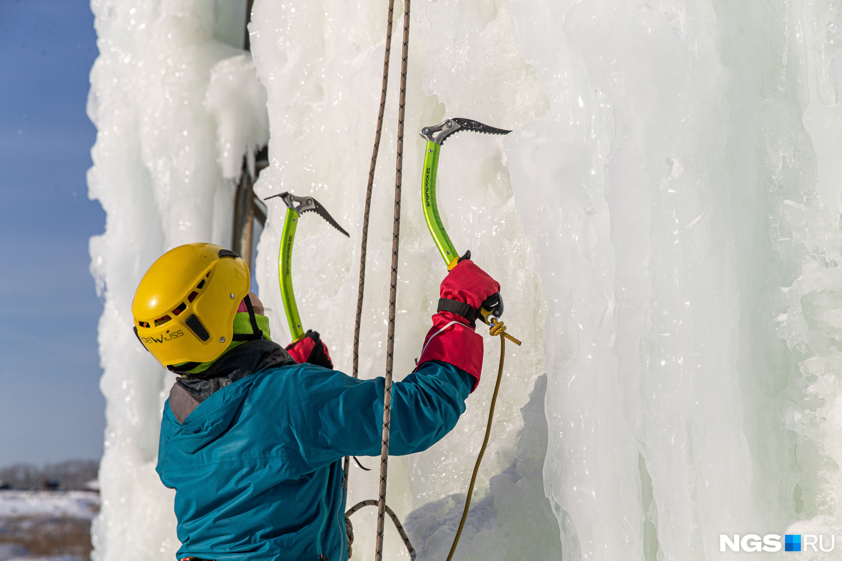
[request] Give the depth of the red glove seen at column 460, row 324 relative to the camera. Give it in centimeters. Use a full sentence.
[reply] From the viewpoint of this photo, the red glove seen at column 460, row 324 is 200 cm away.
